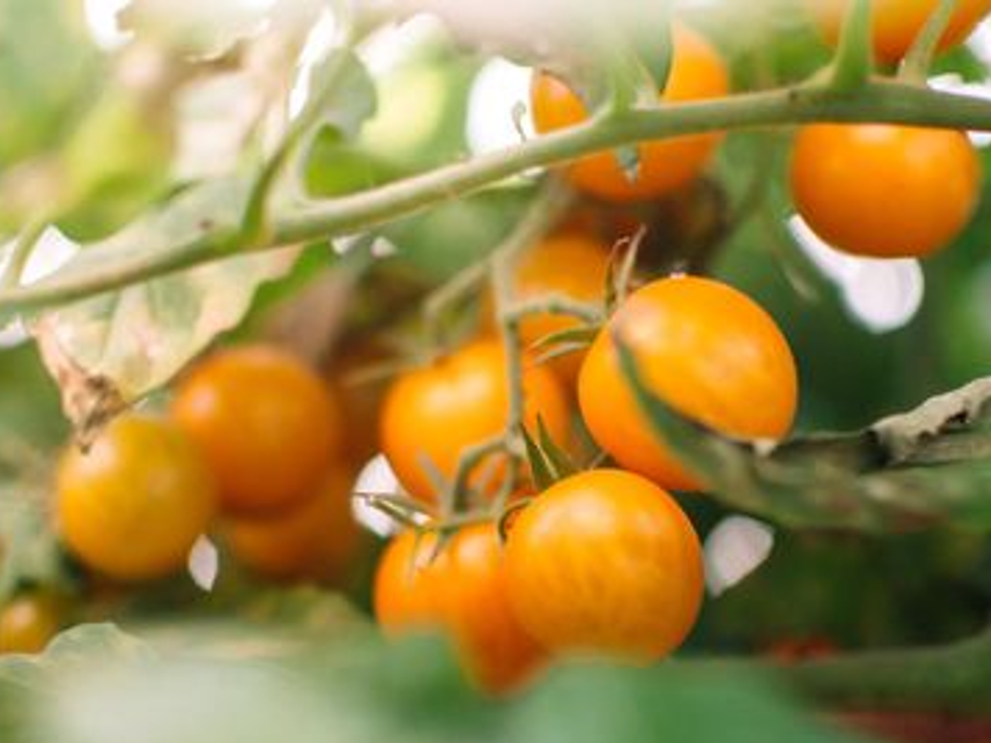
Estimate the camera's range to the ripening tomato at x=688, y=371.
1) 7.6 centimetres 2) 37.7 centimetres 3) 13.0 centimetres 4) 22.1 centimetres
Answer: 2) 37.7 centimetres
Is pixel x=346, y=441 nearer the camera than the green leaf at x=956, y=457, or is it the reverse?
1) pixel x=346, y=441 2) the green leaf at x=956, y=457
Answer: 2) the green leaf at x=956, y=457
From the camera's point of view, is pixel x=864, y=710 or pixel x=861, y=396 farther away?
1) pixel x=864, y=710 2) pixel x=861, y=396
Answer: 2) pixel x=861, y=396
The ripening tomato at x=688, y=371 and the green leaf at x=956, y=457: distance?
1) 1.7 centimetres 2) 0.8 centimetres 3) 3.6 centimetres
Answer: 3) 3.6 centimetres
